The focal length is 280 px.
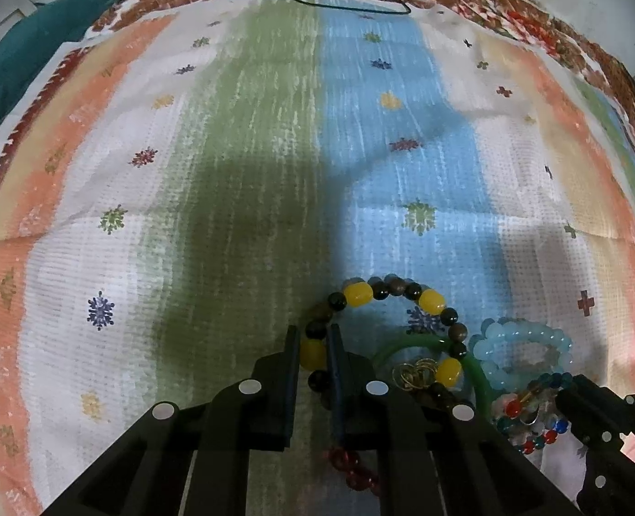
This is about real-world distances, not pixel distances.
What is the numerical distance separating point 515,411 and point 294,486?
11.8 centimetres

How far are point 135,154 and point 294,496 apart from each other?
237 millimetres

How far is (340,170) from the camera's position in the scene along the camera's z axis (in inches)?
6.43

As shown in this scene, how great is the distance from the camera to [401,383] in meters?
0.12

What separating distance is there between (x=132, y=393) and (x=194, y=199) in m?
0.12

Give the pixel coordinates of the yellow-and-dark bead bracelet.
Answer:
(398, 303)

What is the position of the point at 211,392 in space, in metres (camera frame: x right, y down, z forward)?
(-0.050, 0.064, 0.116)

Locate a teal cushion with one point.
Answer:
(11, 57)

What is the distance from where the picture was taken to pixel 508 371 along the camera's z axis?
123mm

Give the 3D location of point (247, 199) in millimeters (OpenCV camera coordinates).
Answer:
(-40, -34, 155)

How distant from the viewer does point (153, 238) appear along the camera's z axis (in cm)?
14.2

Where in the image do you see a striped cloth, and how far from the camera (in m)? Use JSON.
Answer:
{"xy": [226, 157], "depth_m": 0.165}

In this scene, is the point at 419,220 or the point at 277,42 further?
the point at 277,42

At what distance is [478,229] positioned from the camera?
0.496ft

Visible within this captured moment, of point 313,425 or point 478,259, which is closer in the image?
point 313,425

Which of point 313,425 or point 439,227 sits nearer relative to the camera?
point 313,425

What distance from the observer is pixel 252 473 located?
101mm

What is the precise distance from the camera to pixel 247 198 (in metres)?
0.15

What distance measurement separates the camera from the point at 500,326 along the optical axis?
0.13m

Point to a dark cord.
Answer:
(353, 8)

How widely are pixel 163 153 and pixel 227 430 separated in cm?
18.2
